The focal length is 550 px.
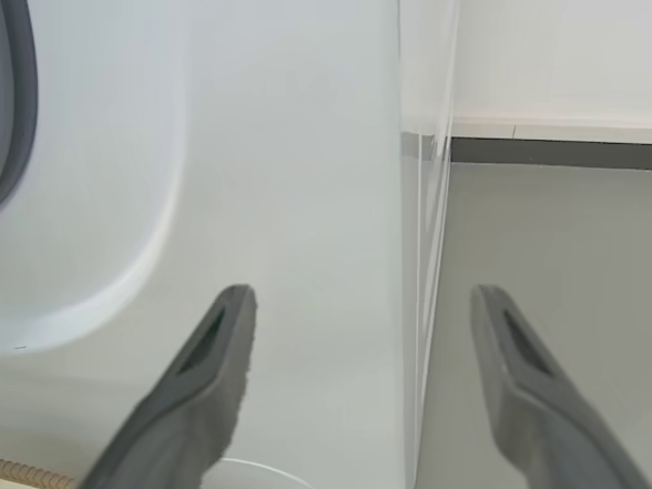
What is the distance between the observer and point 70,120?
23.2 centimetres

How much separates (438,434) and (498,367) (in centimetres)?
47.0

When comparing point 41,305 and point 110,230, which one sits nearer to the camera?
point 110,230

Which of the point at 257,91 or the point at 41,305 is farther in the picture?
the point at 41,305

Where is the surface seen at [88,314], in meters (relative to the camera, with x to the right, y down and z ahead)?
(-0.132, 0.039, 0.306)

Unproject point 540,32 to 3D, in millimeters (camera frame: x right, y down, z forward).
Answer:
(278, -275, 705)

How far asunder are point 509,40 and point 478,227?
0.824 ft

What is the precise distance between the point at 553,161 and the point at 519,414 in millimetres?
816

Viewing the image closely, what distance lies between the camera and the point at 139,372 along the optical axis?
1.048 ft

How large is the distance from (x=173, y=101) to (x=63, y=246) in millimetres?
135

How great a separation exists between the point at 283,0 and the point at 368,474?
0.30m

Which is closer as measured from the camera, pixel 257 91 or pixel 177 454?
pixel 177 454

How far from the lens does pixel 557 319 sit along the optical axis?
1.995ft

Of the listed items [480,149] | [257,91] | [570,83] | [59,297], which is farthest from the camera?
[480,149]

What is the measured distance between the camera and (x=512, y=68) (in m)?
0.75

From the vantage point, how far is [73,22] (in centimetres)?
20.0

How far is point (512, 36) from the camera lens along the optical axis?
71.9 centimetres

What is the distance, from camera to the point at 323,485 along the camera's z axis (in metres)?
0.38

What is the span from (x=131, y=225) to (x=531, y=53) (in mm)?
642

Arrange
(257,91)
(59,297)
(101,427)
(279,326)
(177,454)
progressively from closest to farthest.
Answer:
(177,454) → (257,91) → (279,326) → (59,297) → (101,427)

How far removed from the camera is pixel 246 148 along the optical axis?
0.636 ft

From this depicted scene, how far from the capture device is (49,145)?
0.24 m

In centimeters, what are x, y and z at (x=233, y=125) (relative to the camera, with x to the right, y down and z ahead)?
(-3.1, -4.0, 18.9)
